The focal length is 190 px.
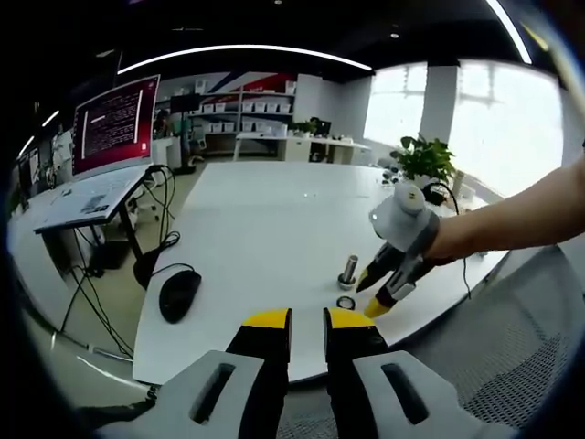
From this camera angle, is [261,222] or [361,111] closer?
[261,222]

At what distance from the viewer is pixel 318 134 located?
11.907 ft

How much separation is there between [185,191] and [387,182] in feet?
9.504

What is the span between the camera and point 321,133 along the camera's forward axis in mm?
3655

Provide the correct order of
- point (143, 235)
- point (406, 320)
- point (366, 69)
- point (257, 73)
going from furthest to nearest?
point (257, 73)
point (366, 69)
point (143, 235)
point (406, 320)

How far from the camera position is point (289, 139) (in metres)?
2.818

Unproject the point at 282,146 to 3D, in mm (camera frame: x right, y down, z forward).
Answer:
(-382, -1307, 3149)

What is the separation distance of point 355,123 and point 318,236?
5012 mm

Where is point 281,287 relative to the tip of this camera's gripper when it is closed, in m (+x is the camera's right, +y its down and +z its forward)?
(-0.040, 0.070, 0.218)

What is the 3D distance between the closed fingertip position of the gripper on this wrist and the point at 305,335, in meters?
0.183

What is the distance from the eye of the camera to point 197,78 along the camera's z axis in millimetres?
3800

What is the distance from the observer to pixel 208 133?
4.392 metres

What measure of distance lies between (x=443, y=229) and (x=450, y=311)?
26.2 cm

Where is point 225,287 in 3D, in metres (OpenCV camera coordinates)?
(-0.147, 0.120, 0.321)

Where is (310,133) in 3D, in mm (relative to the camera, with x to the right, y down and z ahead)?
(100, -1687, 3378)

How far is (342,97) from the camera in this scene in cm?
496.5

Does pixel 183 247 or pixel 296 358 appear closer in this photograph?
pixel 296 358

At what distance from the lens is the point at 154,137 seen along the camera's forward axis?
3191 millimetres

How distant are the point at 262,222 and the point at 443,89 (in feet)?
10.890

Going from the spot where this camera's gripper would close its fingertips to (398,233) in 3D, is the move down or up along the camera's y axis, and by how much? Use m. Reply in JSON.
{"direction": "up", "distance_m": 0.037}

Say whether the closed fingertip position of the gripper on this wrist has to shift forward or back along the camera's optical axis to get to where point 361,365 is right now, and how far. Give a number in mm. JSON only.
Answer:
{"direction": "back", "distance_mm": 72}

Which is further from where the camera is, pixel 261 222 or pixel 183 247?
pixel 261 222

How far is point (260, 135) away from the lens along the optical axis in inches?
114.82

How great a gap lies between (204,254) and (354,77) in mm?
5921

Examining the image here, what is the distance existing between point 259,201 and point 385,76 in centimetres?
450.2

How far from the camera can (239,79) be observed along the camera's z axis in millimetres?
4166

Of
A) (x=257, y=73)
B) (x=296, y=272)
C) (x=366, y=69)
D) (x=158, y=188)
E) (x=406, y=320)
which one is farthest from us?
(x=257, y=73)
